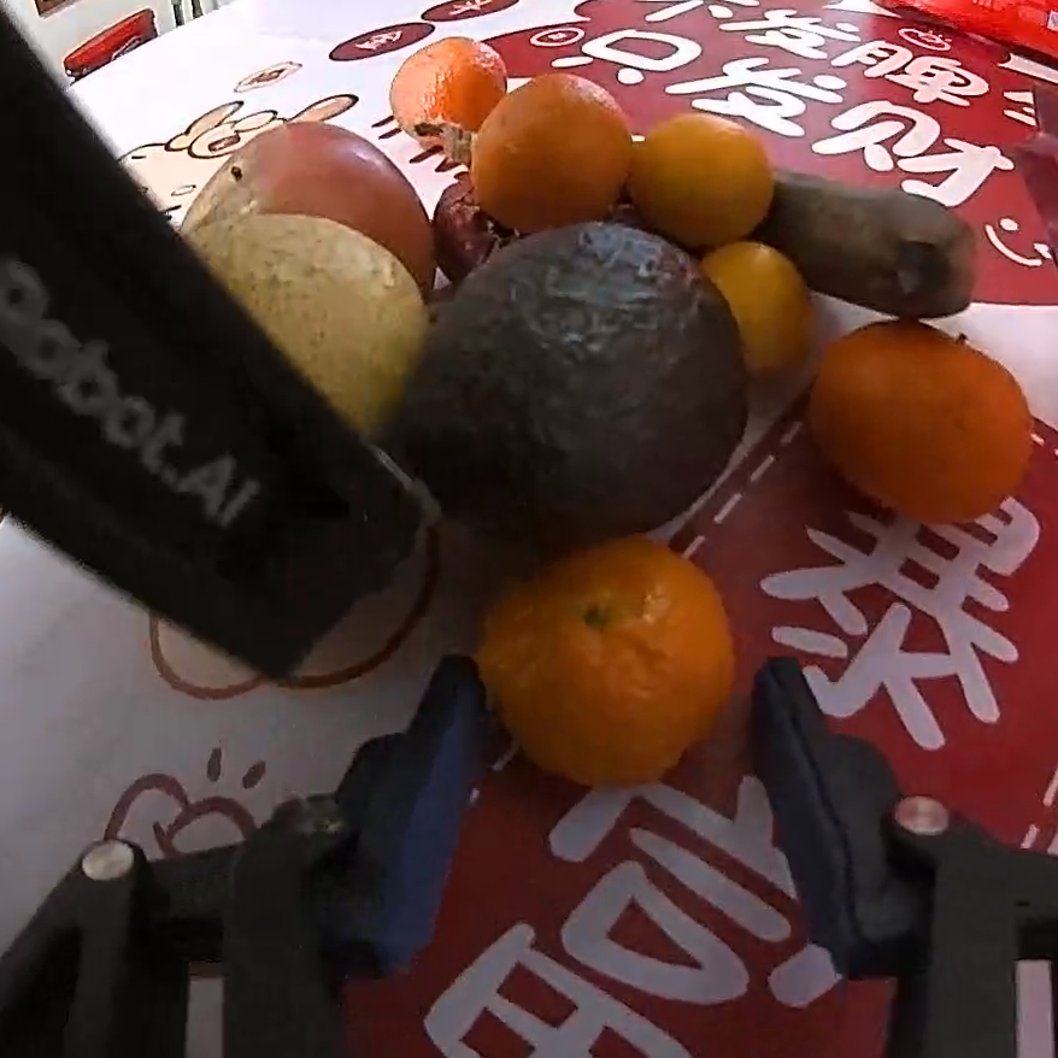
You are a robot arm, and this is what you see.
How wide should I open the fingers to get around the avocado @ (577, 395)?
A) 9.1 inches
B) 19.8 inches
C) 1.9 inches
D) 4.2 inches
C)
